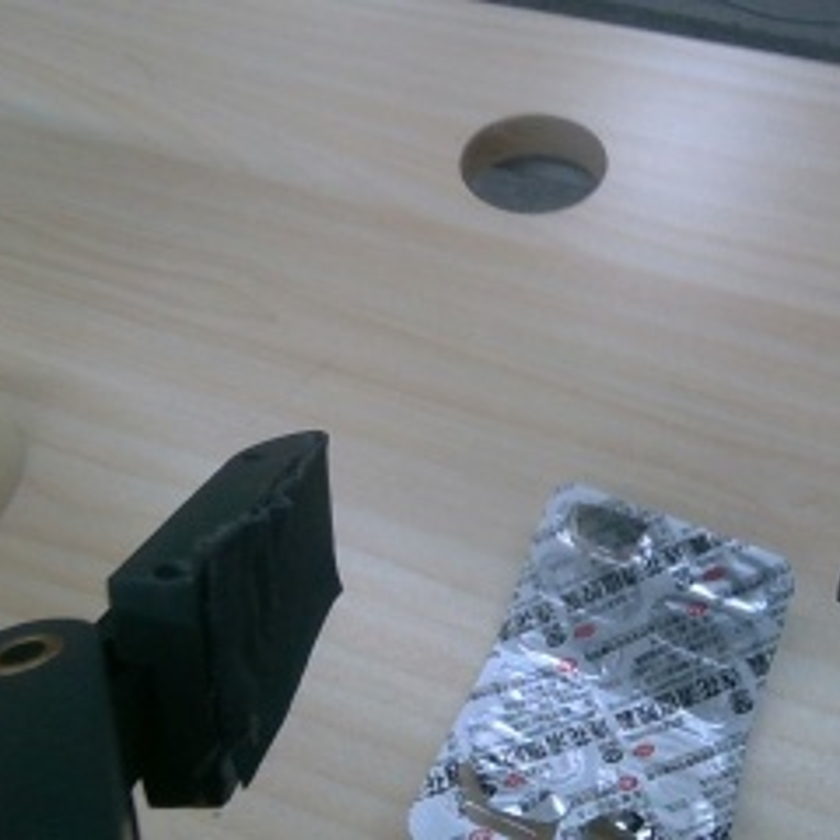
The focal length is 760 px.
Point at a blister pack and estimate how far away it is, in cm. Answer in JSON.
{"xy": [596, 743], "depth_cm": 15.2}
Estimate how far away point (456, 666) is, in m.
0.174
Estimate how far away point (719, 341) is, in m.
0.217
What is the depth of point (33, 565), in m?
0.189
